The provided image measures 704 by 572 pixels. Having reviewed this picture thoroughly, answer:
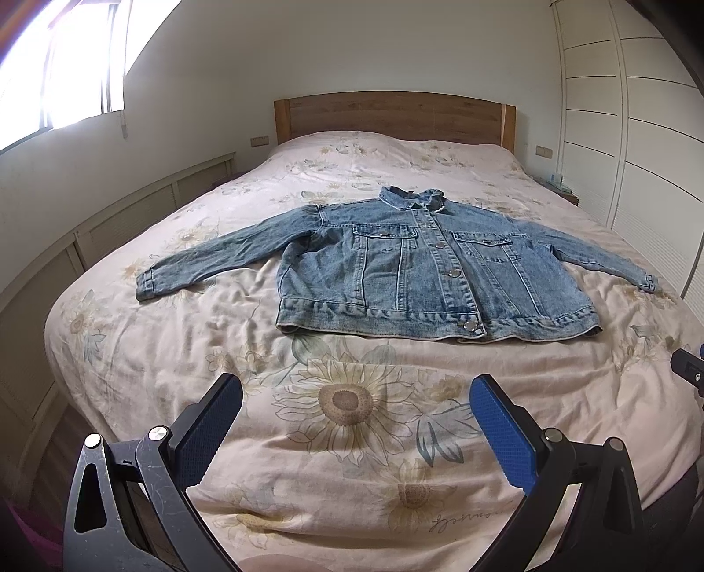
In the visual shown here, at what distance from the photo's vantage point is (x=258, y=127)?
1.62m

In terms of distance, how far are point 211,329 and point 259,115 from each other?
6.304ft

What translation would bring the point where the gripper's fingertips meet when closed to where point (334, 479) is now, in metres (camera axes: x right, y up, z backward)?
(-0.014, -0.097, -0.030)

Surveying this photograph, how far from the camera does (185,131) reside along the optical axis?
121.4 centimetres

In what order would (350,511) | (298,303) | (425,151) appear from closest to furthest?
(350,511) < (298,303) < (425,151)

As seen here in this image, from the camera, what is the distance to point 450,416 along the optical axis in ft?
0.64

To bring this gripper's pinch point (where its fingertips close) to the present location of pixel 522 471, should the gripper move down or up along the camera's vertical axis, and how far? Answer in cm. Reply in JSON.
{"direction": "down", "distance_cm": 1.8}

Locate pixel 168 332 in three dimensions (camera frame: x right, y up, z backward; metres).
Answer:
(-0.256, -0.052, -0.306)

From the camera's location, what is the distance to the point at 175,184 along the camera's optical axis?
4.150 feet

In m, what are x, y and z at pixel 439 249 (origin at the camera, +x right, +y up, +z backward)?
(0.144, 0.076, -0.432)

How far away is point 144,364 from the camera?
0.26m

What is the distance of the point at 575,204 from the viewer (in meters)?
1.30

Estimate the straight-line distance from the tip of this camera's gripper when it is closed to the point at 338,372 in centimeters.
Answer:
13.0

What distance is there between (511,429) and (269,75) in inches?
86.49

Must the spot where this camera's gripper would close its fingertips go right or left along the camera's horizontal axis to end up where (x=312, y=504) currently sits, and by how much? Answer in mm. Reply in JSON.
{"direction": "left", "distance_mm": 28}

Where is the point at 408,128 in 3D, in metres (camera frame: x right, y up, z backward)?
(0.369, 1.108, -1.523)

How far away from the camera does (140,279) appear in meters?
0.40

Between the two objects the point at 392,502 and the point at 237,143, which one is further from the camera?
the point at 237,143

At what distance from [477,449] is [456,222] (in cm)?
48.8

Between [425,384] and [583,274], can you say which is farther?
[583,274]

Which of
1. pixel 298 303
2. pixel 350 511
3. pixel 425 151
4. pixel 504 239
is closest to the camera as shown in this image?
pixel 350 511

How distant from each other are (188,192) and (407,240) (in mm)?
1588

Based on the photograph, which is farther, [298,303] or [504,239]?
[504,239]

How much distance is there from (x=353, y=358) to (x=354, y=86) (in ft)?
6.12

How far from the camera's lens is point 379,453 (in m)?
0.18

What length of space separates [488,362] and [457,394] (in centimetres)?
5.5

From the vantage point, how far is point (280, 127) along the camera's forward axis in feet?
5.19
